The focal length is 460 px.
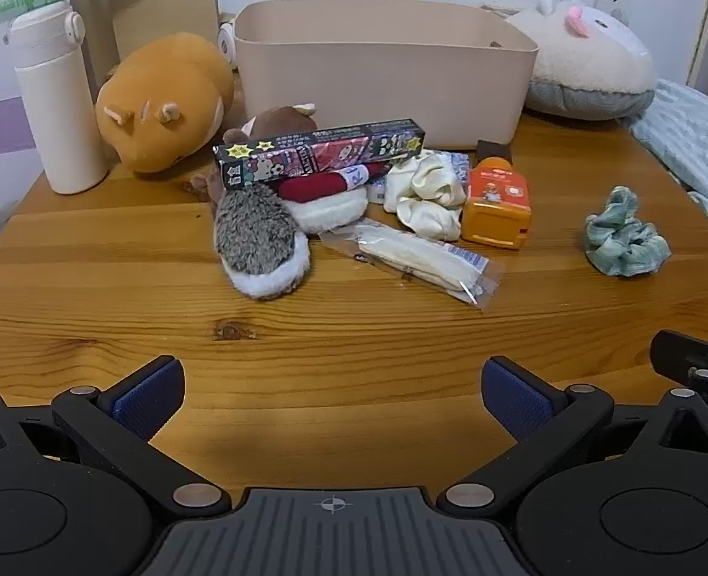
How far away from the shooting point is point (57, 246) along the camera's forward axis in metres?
0.327

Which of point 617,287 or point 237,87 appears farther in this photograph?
point 237,87

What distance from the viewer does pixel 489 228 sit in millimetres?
337

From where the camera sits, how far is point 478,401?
25.5 cm

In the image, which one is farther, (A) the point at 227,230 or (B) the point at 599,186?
(B) the point at 599,186

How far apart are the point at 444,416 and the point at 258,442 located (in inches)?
4.00

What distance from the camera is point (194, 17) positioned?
0.553m

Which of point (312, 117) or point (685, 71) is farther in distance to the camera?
point (685, 71)

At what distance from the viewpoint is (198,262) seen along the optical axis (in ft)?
1.060

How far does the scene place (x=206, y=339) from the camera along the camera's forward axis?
0.276 m

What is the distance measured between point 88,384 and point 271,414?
11.6 cm

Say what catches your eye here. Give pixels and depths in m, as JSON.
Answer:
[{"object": "round wooden table", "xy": [335, 339], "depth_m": 0.282}]

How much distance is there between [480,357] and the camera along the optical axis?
0.908ft

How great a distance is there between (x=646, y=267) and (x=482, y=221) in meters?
0.139

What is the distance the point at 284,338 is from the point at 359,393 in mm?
59

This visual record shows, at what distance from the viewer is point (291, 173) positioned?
0.319 meters

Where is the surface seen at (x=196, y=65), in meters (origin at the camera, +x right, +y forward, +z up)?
(-0.143, 0.367, 0.200)

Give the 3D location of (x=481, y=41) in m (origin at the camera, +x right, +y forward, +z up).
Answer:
(0.160, 0.496, 0.299)
